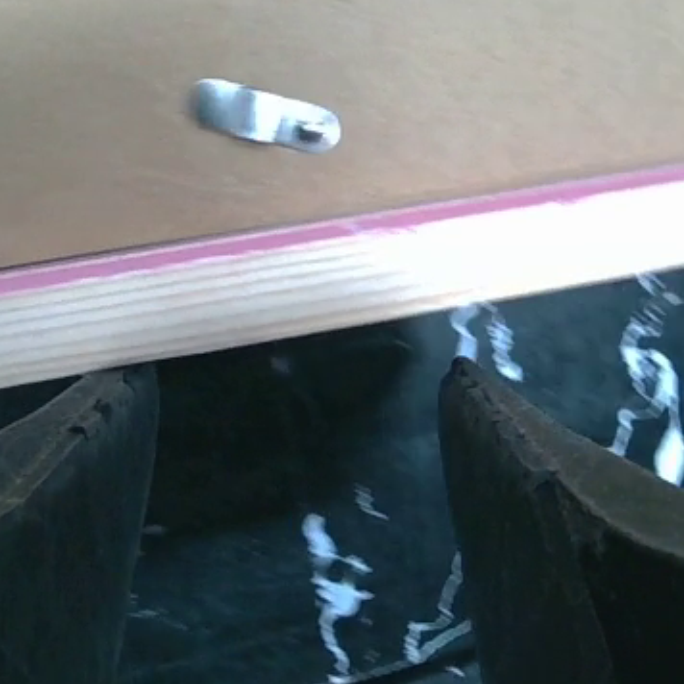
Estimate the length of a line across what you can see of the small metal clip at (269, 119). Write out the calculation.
Real size ≈ 2.6 cm
Edge pixels: (191, 98), (339, 139)
Size in the image = √((339 - 191)² + (139 - 98)²) = 154 px
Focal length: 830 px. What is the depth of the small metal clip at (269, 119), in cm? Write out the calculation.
Distance from the camera = focal length · real size / size in the image = 830 · 2.6 / 154 = 14.0 cm
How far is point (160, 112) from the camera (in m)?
0.13
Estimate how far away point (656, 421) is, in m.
0.18
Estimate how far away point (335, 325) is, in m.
0.15
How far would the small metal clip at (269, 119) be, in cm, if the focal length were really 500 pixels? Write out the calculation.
Distance from the camera = focal length · real size / size in the image = 500 · 2.6 / 154 = 8.4 cm
